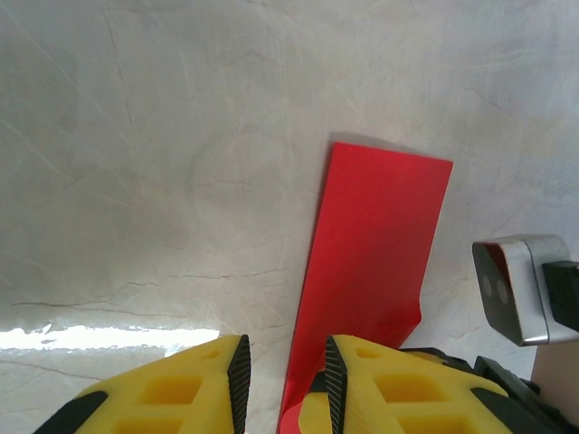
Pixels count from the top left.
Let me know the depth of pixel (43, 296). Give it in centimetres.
9.6
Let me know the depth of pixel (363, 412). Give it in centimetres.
6.0
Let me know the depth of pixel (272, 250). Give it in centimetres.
13.9
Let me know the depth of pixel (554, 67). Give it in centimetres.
24.0
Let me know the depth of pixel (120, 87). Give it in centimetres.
9.3
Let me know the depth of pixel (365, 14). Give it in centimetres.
13.4
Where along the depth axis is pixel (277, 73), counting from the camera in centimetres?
11.9
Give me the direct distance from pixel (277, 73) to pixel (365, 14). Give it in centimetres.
4.7
